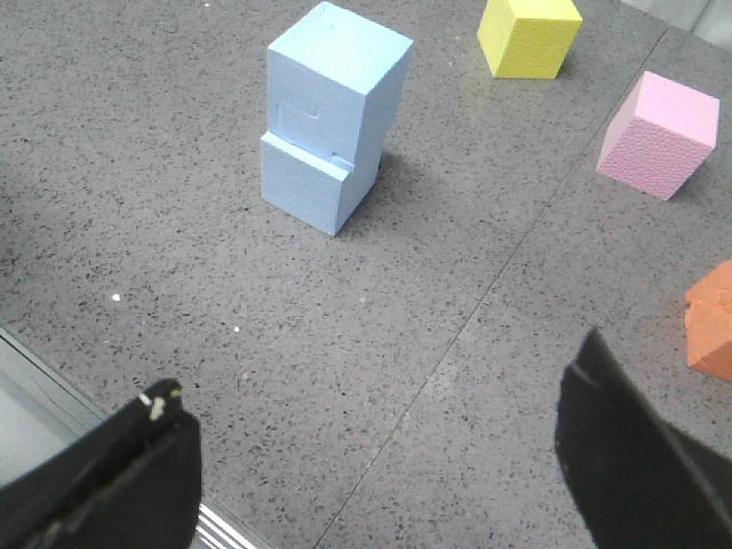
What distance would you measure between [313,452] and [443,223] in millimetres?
185

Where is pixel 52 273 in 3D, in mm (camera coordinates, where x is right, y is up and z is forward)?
(-186, -8, 341)

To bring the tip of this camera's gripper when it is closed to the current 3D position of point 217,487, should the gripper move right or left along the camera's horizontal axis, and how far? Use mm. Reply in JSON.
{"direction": "left", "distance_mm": 76}

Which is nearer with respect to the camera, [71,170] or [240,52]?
[71,170]

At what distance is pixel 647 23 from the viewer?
600mm

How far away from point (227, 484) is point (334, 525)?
58 mm

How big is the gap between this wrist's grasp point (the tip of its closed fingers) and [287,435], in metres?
0.203

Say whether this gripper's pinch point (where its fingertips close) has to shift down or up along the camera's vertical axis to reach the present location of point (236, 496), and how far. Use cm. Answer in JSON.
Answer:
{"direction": "down", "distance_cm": 8.6}

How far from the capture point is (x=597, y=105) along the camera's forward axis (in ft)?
1.666

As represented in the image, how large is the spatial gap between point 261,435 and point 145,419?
0.219m

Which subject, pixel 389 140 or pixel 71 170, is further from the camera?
pixel 389 140

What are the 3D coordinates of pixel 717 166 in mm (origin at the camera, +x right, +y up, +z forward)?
(302, 81, 483)

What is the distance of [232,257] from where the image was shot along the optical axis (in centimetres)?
36.4

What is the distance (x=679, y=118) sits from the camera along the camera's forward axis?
41.5cm

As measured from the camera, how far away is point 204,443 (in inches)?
11.71

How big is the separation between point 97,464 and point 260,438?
231 mm

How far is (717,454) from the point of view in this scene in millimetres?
81

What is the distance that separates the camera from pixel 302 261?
1.213 ft

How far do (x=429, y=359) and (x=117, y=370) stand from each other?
0.585 feet

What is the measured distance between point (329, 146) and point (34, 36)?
296 millimetres

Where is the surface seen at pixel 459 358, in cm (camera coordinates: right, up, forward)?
(5.9, -6.0, 34.5)

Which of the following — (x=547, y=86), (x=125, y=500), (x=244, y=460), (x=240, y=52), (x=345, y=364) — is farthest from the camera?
(x=547, y=86)

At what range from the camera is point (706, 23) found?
23.34 inches

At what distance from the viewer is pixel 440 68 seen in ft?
1.665

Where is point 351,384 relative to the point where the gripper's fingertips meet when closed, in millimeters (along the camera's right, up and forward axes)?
(-9, -40, 210)

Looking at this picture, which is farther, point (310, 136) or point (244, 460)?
point (310, 136)

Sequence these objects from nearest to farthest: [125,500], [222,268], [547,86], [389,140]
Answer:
[125,500], [222,268], [389,140], [547,86]
